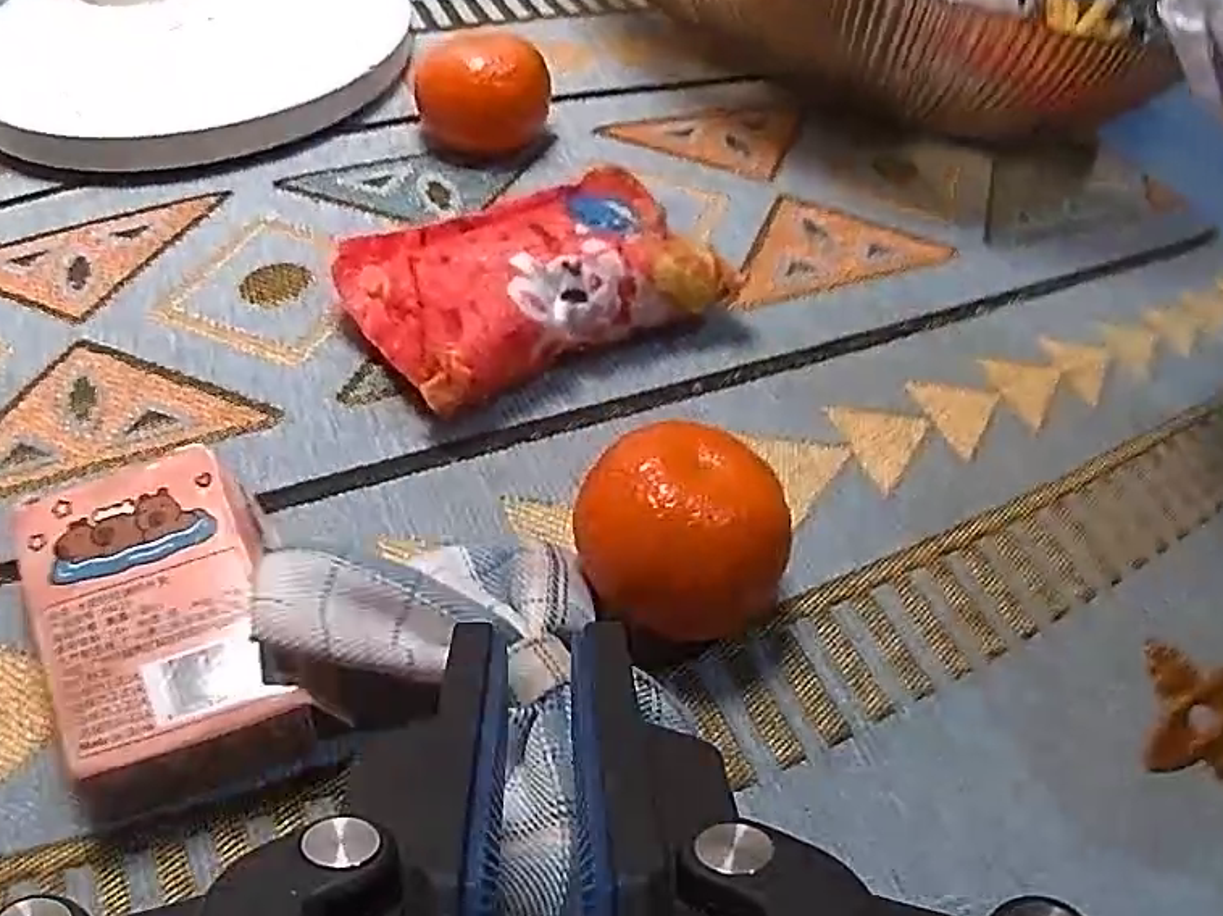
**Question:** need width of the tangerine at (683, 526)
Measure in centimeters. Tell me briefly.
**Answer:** To fit around the tangerine at (683, 526), the fingers should spread 3.9 cm.

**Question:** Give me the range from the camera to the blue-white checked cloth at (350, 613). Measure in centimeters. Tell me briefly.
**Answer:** The distance from the camera to the blue-white checked cloth at (350, 613) is 14.3 cm.

